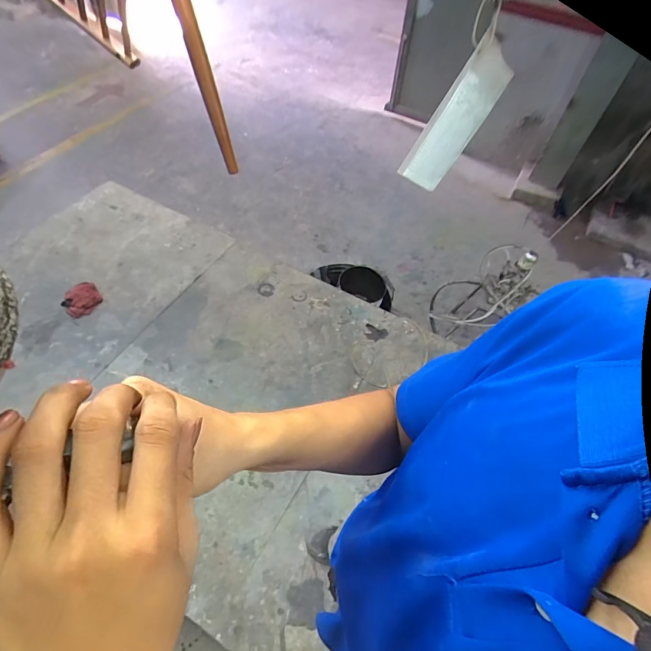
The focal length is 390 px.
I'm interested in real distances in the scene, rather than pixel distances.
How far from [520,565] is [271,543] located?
132.9cm

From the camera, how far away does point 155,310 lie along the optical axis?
1969 mm

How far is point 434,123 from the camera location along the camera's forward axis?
49.7 cm

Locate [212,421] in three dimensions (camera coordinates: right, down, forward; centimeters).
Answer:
(-7.7, 6.6, 26.7)

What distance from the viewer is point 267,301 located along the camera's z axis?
6.441ft

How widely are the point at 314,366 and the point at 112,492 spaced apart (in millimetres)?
1599

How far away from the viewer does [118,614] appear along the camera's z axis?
156 millimetres

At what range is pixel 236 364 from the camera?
174.5cm

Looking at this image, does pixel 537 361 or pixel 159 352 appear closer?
pixel 537 361

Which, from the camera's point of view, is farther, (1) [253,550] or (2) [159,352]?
(2) [159,352]

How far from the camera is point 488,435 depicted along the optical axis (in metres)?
0.269

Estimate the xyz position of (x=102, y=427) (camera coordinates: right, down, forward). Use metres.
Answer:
(-0.098, 0.045, 0.172)

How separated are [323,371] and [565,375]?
4.971ft

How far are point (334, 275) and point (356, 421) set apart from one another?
2162mm

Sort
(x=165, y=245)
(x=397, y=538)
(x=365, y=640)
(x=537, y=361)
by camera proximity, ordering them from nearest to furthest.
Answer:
(x=537, y=361), (x=397, y=538), (x=365, y=640), (x=165, y=245)

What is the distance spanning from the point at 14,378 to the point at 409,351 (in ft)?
5.624

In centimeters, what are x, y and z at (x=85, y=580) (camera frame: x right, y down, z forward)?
(-9.3, 9.8, 15.1)

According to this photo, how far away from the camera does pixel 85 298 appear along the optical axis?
1.867 m

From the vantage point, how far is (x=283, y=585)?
1.287m

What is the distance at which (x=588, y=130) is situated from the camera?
7.393 feet

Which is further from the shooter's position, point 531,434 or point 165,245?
point 165,245

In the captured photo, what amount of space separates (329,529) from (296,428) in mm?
1195

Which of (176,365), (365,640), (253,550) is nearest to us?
(365,640)
